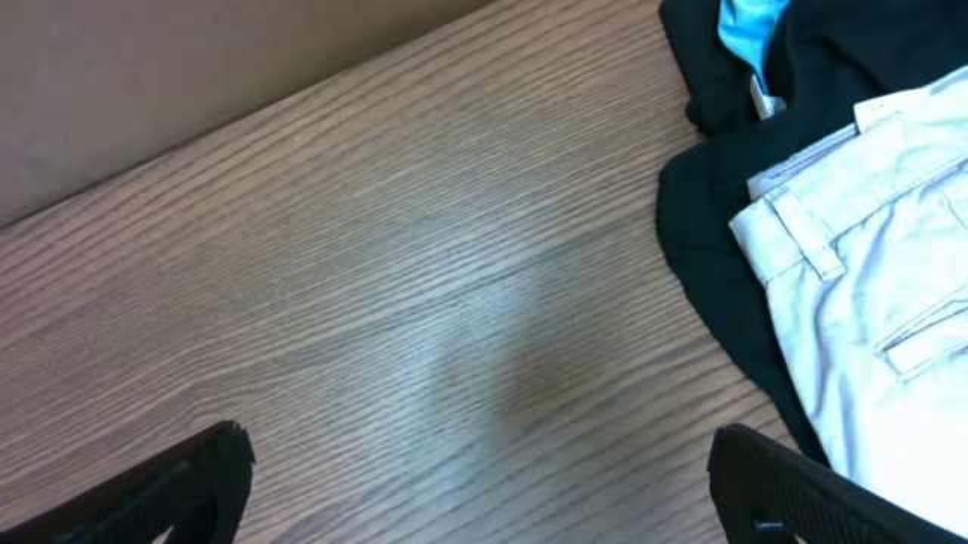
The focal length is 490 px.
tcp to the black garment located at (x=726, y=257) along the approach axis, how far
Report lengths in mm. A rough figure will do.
191

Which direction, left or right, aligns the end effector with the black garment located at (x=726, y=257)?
right

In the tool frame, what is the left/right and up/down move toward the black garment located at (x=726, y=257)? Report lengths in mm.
right 142; down 40

